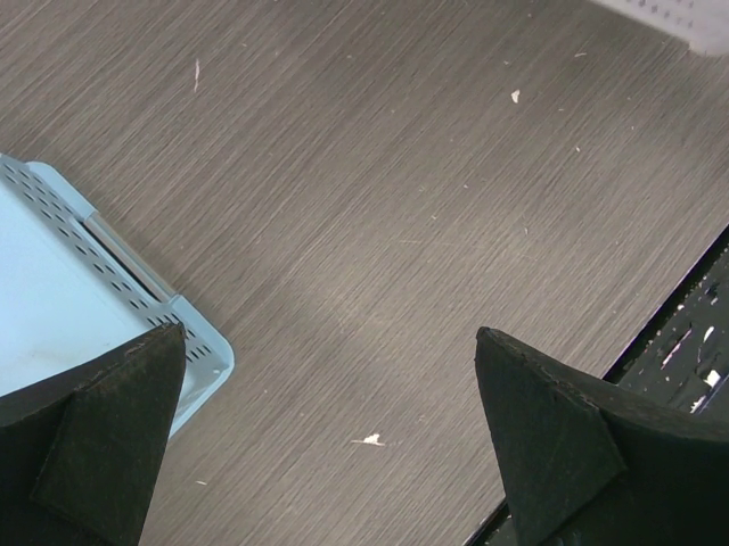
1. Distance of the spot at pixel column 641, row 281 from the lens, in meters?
Approximately 0.386 meters.
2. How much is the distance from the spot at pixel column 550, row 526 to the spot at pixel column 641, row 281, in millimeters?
Approximately 338 millimeters.
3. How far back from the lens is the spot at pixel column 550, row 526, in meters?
Looks like 0.099 meters.
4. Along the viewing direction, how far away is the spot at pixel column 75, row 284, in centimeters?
Depth: 25.2 centimeters.
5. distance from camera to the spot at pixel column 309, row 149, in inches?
That's 14.2 inches.
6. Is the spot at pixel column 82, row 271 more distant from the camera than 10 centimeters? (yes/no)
Yes.
